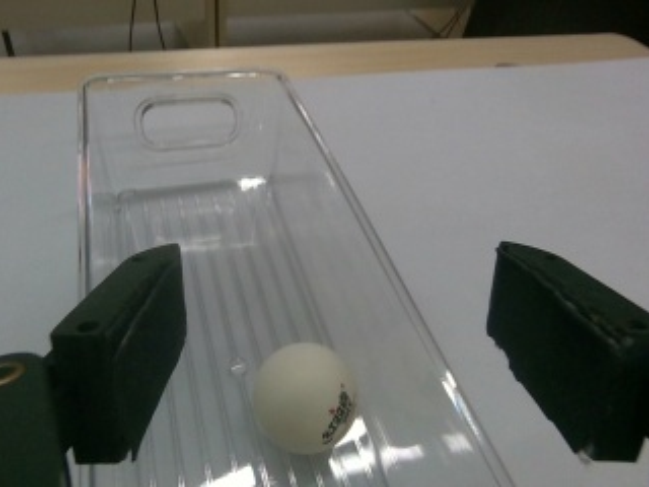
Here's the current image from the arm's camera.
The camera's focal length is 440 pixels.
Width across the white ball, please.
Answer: About 3.8 cm.
